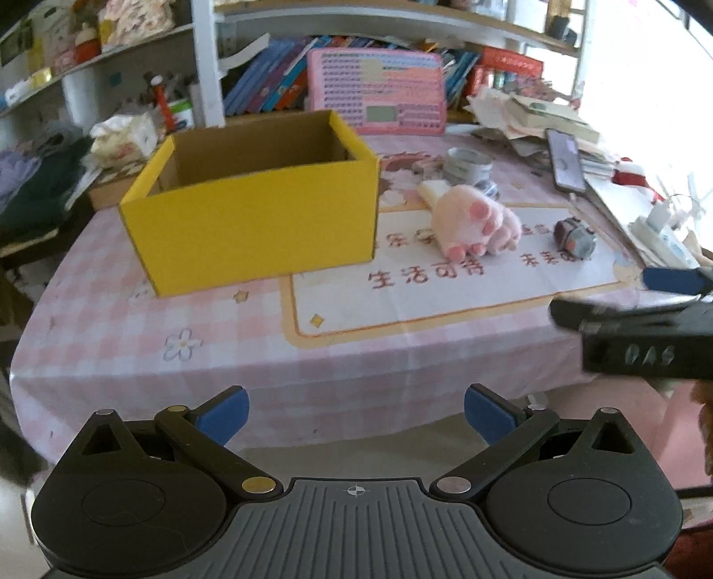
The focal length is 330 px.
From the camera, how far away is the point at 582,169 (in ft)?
1.706

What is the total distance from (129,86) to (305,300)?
993 millimetres

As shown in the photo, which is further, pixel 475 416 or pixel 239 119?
pixel 239 119

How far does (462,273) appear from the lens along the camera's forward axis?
352 millimetres

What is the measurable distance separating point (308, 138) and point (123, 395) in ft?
1.307

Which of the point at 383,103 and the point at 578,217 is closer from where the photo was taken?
the point at 578,217

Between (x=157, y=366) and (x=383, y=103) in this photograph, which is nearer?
(x=157, y=366)

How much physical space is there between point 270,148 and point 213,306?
251 millimetres

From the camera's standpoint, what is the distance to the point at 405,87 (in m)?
0.640

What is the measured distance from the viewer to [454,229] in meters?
0.341

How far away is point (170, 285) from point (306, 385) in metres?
0.173

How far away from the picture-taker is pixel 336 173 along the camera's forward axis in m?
0.264

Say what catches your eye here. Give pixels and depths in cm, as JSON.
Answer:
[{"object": "small grey round toy", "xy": [574, 238], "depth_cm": 37.2}, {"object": "phone", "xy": [566, 161], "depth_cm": 52.6}, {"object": "pink keyboard toy", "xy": [379, 88], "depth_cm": 63.3}, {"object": "yellow cardboard box", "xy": [250, 222], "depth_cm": 27.8}, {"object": "tape roll", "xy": [467, 164], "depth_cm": 47.8}]

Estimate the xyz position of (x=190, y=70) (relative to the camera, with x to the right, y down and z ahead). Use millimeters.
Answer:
(-483, -680, 682)

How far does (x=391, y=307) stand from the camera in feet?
1.034

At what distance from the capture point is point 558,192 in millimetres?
539

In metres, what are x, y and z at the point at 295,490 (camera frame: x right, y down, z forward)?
(-0.012, 0.037, 0.058)

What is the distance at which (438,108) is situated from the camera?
672 millimetres
